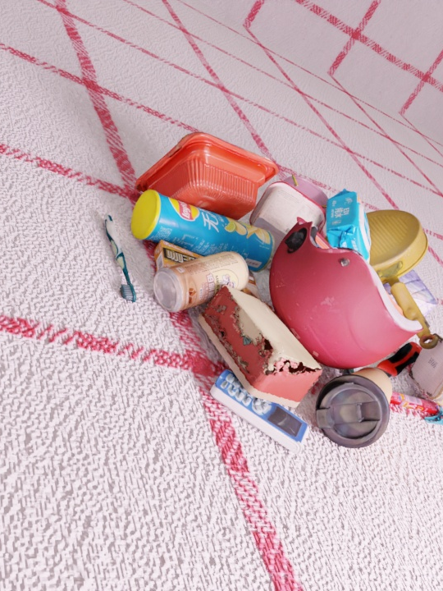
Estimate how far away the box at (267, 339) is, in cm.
92.3
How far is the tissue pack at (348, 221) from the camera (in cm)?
127.7
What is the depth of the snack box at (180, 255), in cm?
105.4
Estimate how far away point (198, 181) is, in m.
1.107
